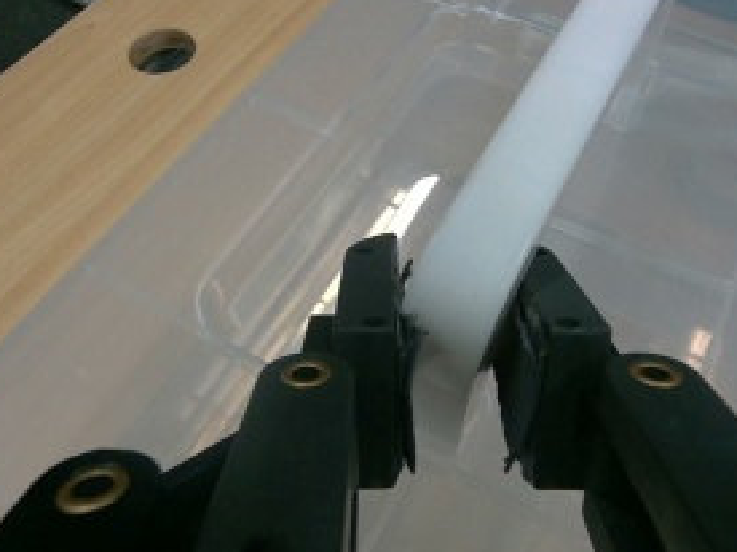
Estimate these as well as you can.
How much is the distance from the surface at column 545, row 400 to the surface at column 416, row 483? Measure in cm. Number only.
21.7

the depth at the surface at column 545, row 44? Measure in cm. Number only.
43.8

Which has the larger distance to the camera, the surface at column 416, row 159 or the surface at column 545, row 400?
surface at column 416, row 159

